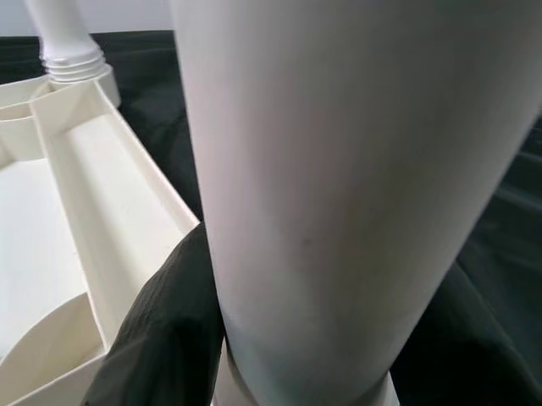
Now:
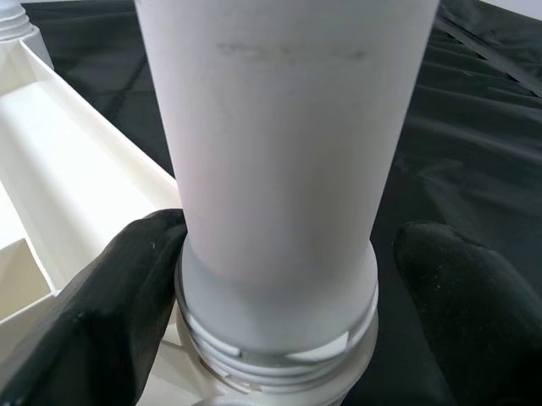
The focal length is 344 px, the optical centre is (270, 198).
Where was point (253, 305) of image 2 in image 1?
out of view
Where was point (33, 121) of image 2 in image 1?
[93, 152]
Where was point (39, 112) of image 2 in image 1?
[99, 144]
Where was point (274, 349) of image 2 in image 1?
out of view
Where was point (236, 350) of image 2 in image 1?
out of view
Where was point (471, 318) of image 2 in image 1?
out of view
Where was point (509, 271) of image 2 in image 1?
on the gripper
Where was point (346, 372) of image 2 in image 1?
out of view
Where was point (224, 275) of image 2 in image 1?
out of view
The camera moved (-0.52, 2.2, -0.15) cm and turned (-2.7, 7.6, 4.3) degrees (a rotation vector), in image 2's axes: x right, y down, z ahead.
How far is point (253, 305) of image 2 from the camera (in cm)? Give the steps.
In image 1: out of view, so can't triangulate
Estimated depth ≈ 6.4 cm
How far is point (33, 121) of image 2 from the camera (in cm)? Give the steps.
In image 1: (93, 152)
Lens distortion: small
Without the rotation = (93, 152) rotated by (2.7, -7.6, -4.3) degrees = (25, 147)
Shift in y = 147 − 121 = 26 px
Pixels from centre = 147 − 198 = -51 px
Depth = (focal length × move down − pixels from centre × move ahead) ÷ shift = (344 × 2.2 − (-51) × (-0.15)) ÷ 26 = (756.8 − 7.65) ÷ 26 = 749.15 ÷ 26 = 28.8 cm
